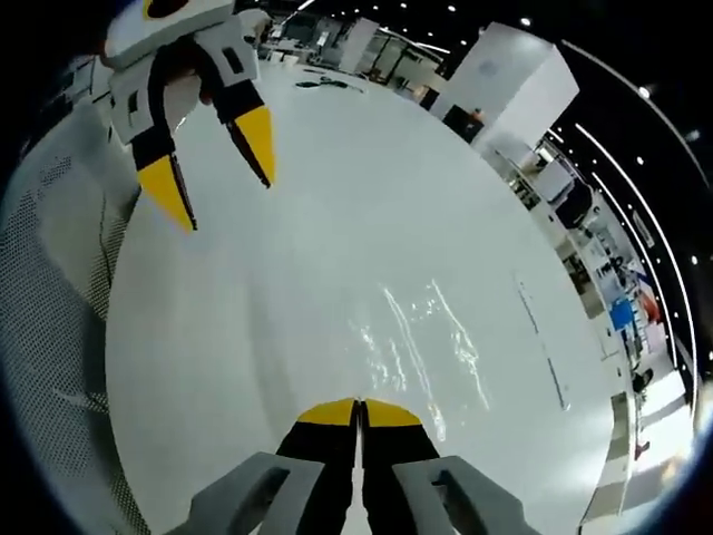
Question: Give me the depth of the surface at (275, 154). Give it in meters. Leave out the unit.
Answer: 0.296

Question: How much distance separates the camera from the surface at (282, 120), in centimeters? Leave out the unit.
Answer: 36.6

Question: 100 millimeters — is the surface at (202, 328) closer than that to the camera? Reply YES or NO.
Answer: NO.

